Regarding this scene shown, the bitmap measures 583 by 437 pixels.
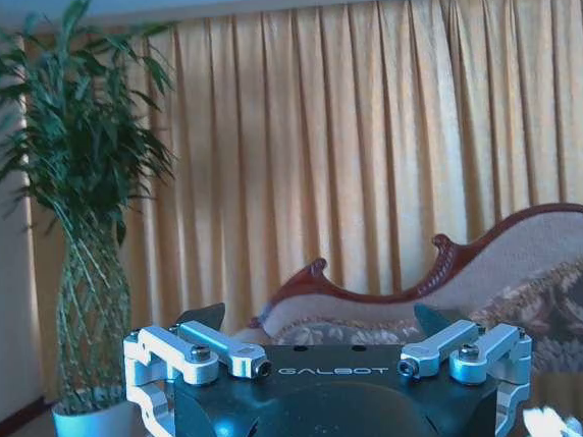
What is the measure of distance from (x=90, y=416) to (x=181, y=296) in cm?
87.1

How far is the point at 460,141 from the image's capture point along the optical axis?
2.276m

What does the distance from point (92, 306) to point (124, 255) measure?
0.727 metres

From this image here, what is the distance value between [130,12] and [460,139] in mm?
2015

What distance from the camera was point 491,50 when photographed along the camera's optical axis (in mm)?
2315

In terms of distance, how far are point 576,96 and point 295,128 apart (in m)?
1.643

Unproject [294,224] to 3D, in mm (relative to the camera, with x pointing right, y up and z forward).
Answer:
(16, -35, 2399)

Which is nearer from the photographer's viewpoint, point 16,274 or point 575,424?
point 575,424

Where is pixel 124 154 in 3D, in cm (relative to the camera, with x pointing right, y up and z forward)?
(-72.0, 27.8, 174.4)

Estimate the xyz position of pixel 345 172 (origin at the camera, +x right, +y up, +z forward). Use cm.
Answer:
(31.7, 27.2, 237.0)

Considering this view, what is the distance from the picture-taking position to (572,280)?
4.853 feet

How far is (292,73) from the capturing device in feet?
7.894

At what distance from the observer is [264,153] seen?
2.428 metres

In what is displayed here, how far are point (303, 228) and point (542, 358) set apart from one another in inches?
53.59

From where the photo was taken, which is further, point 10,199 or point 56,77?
point 10,199

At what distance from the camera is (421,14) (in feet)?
7.584

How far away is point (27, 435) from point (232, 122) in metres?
2.089

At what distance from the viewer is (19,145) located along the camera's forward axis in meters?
1.683

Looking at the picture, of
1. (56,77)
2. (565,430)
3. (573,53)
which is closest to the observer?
(565,430)

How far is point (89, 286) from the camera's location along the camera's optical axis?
5.758ft

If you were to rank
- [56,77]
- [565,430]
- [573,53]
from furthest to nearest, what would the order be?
[573,53], [56,77], [565,430]

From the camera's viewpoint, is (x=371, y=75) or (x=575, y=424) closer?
(x=575, y=424)

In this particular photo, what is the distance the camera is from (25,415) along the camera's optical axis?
237.2cm
